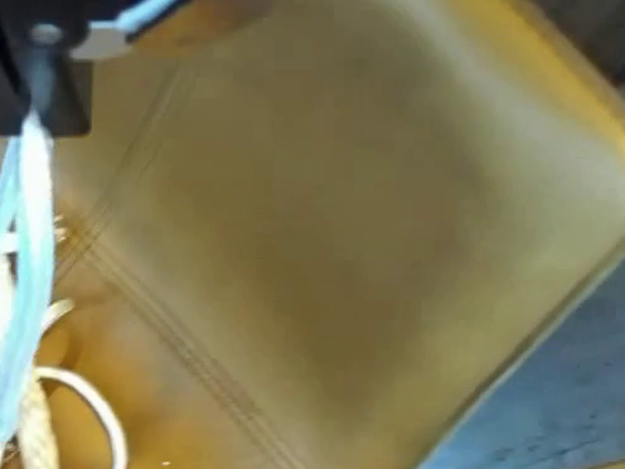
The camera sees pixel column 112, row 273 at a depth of 19.3 inches.
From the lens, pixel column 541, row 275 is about 13.9 inches away.
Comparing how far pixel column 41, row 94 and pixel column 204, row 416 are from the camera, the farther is pixel column 204, row 416.
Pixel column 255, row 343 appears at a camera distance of 18.2 inches.
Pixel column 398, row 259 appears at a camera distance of 15.2 inches.
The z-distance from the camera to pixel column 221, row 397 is 18.8 inches.
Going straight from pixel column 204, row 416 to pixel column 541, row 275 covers 8.0 inches.
